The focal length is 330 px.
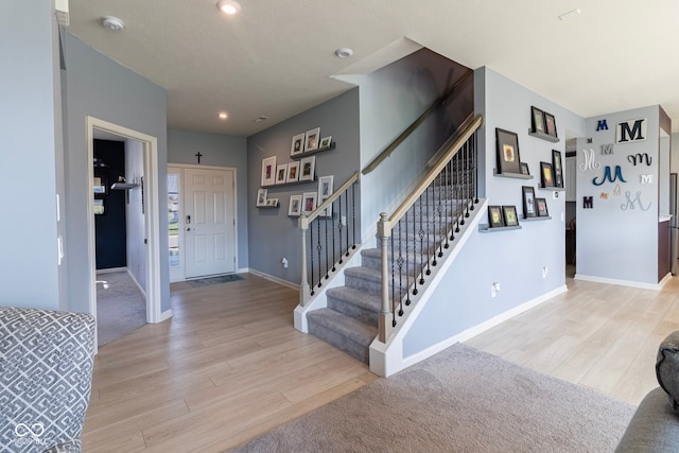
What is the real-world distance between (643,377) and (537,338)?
2.53 ft

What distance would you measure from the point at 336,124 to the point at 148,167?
7.20ft

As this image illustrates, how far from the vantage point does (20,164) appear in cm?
130

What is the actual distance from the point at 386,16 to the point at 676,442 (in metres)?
2.64

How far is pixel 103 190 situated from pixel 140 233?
8.90 feet

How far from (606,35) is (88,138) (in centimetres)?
439

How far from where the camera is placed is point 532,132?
3.82m

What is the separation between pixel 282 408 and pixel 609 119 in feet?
19.4

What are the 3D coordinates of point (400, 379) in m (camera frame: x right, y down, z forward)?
(0.43, 1.08, 2.35)

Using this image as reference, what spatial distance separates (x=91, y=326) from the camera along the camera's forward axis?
112cm

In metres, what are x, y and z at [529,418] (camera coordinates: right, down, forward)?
(1.09, 1.10, 1.90)

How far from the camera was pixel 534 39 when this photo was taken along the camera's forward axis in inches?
108

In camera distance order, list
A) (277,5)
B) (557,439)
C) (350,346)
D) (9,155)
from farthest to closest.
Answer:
(350,346) → (277,5) → (557,439) → (9,155)

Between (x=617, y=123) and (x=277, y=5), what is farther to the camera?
(x=617, y=123)

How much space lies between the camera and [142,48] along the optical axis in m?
2.81

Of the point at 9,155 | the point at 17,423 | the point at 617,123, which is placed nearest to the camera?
the point at 17,423

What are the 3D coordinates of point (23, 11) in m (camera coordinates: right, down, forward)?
(-1.24, -0.85, 1.30)

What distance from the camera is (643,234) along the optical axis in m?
4.73

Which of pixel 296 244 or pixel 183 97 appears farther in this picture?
pixel 296 244

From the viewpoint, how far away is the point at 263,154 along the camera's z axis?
226 inches

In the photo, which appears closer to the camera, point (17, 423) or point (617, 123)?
point (17, 423)

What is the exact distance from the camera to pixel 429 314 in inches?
105

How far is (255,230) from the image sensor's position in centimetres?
611
